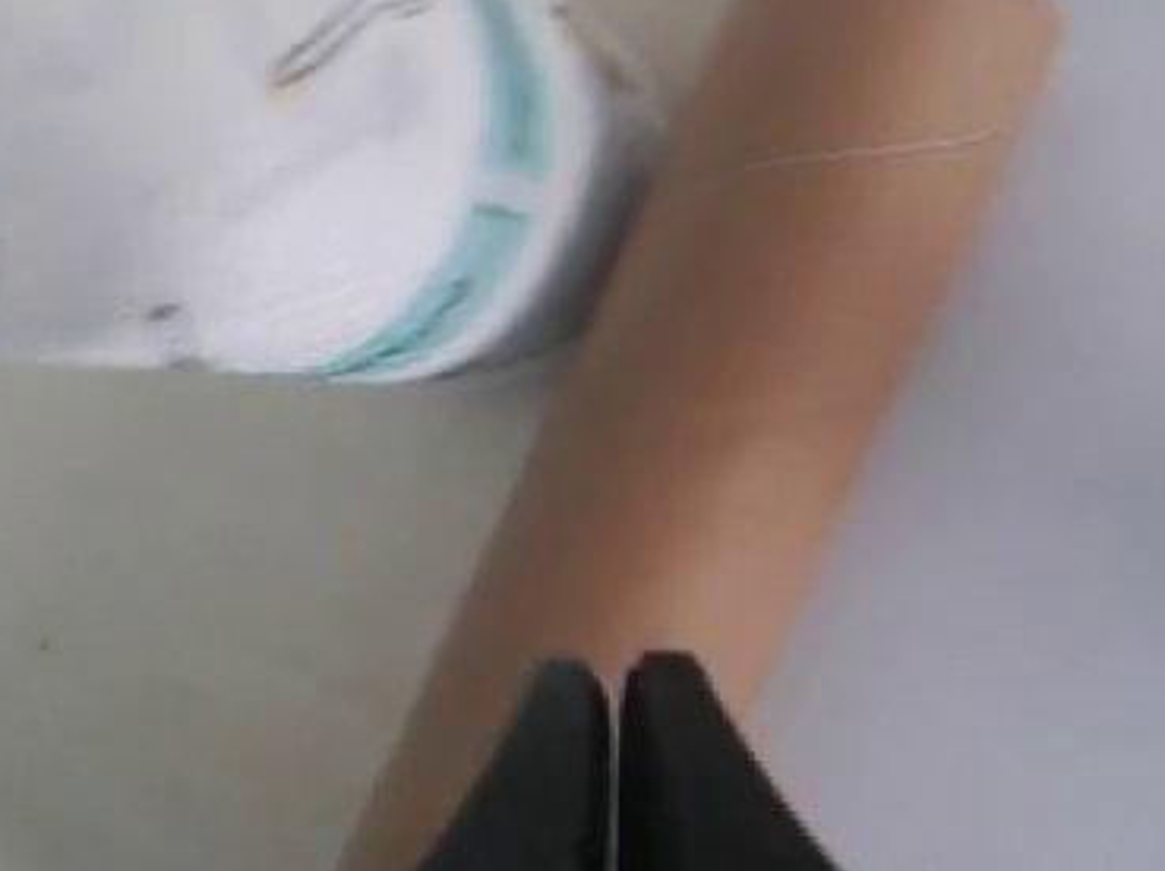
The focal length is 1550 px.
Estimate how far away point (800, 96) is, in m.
0.234
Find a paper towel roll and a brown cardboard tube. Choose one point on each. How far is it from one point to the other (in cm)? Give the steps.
Paper towel roll: at (20, 45), depth ≈ 14.4 cm
Brown cardboard tube: at (882, 58), depth ≈ 23.1 cm
Offset in the image plane ≈ 9.6 cm
Depth offset = 23.1 − 14.4 = 8.7 cm
Distance = √(offset in the image plane² + depth offset²) = √(9.6² + 8.7²) = 13.0 cm
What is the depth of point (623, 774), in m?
0.102
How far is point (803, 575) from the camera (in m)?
0.255
